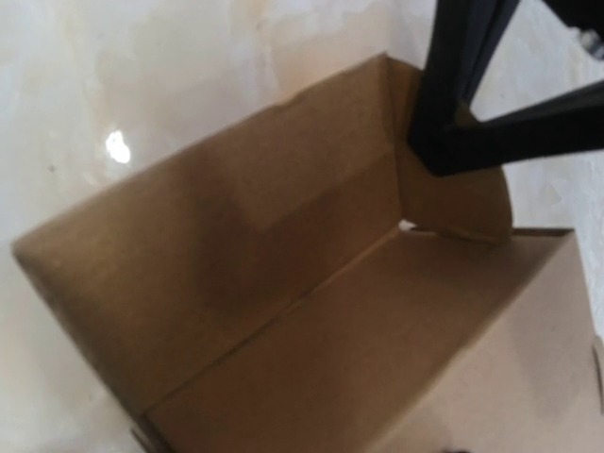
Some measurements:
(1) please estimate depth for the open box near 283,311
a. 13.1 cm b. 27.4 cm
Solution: a
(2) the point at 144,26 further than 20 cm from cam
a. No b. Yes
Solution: a
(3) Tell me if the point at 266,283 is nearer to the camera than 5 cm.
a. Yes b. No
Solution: b
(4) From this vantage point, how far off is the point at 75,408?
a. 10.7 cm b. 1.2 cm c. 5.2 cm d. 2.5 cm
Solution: a
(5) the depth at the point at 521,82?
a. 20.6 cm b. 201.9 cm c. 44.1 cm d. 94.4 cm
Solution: a
